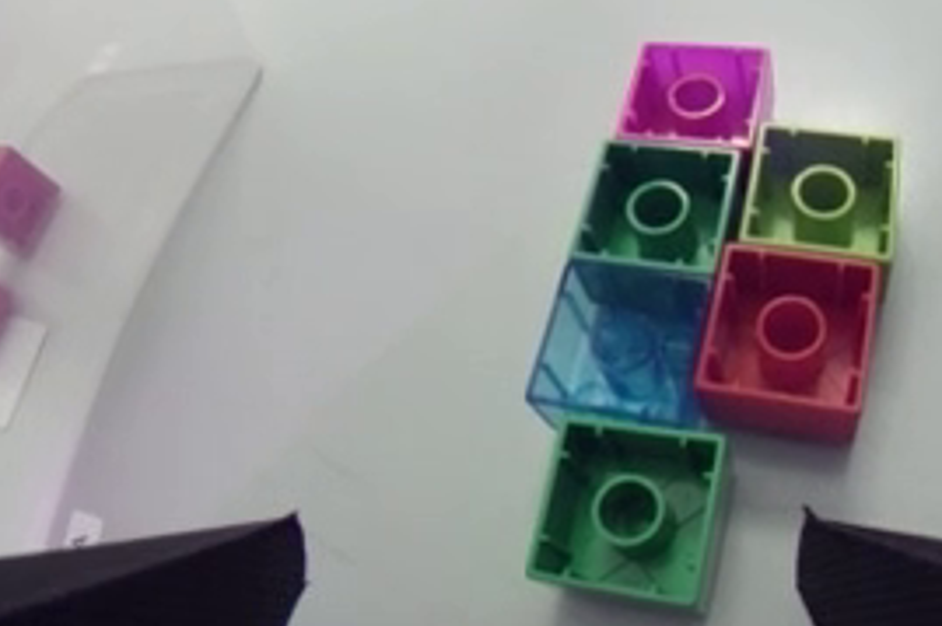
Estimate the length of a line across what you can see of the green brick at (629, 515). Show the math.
Real span ≈ 3.2 cm
Edge pixels: (616, 596), (644, 427)
Span in the image = √((644 - 616)² + (596 - 427)²) = 171 px
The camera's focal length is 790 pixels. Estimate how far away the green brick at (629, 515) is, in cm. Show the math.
Distance = focal length · real span / span in the image = 790 · 3.2 / 171 = 14.8 cm
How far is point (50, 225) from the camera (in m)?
0.193
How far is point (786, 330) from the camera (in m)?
0.152
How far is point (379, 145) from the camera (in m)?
0.229
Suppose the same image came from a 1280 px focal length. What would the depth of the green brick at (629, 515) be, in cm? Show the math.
Distance = focal length · real span / span in the image = 1280 · 3.2 / 171 = 24.0 cm
